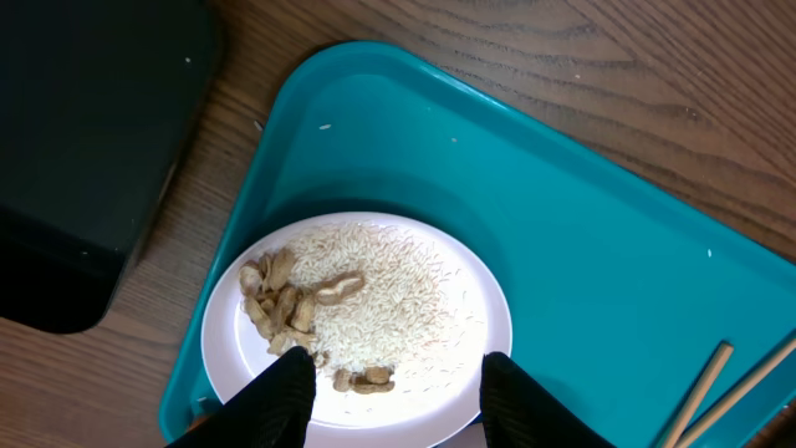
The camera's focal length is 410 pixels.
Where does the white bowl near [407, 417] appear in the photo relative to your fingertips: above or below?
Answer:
Below.
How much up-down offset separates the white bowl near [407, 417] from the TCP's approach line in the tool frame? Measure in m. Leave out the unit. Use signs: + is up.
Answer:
-0.174
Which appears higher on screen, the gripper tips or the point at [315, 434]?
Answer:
The gripper tips.
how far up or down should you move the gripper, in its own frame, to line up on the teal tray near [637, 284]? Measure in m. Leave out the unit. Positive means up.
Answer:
-0.079
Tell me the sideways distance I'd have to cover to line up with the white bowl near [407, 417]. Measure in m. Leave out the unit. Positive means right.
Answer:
0.006
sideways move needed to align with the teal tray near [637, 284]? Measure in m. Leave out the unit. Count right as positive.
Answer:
0.157
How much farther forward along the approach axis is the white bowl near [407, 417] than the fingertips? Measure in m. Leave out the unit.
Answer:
0.125
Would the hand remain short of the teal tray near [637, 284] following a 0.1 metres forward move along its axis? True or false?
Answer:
True.
